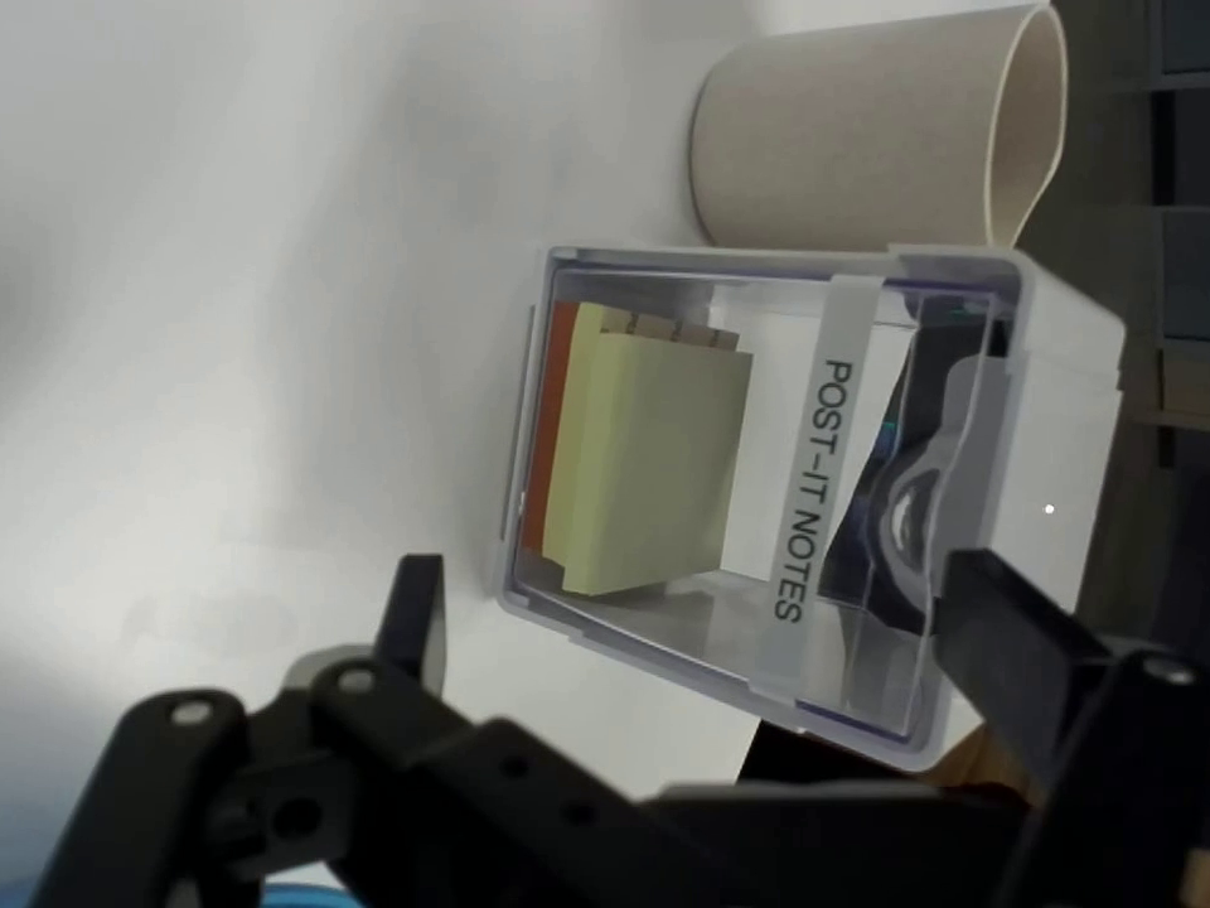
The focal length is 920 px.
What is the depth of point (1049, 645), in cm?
12.8
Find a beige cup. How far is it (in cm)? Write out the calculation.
Location: (879, 130)
Edges: (692, 135), (1064, 124)
Apparent span = sqrt((1064 - 692)^2 + (135 - 124)^2) = 372 px
True span: about 12.4 cm
Distance from the camera = focal length * true span / apparent span = 920 * 12.4 / 372 = 30.7 cm
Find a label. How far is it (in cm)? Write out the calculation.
Location: (856, 291)
Edges: (776, 686), (856, 276)
Apparent span = sqrt((856 - 776)^2 + (686 - 276)^2) = 418 px
True span: about 9.9 cm
Distance from the camera = focal length * true span / apparent span = 920 * 9.9 / 418 = 21.8 cm
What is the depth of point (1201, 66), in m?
3.682
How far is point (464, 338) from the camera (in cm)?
26.3
